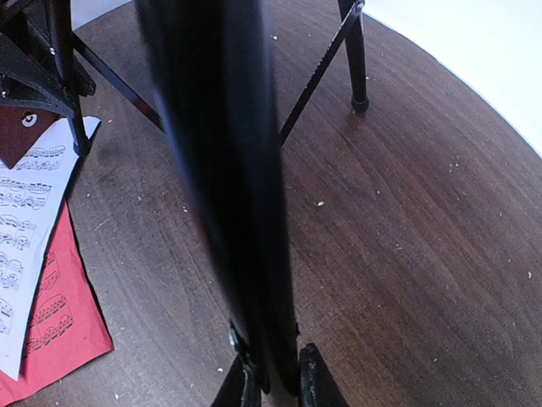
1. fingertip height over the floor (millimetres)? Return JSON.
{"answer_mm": 106}
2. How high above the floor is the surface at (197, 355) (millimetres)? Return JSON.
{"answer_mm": 0}
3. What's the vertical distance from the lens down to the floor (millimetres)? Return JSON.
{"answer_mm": 213}
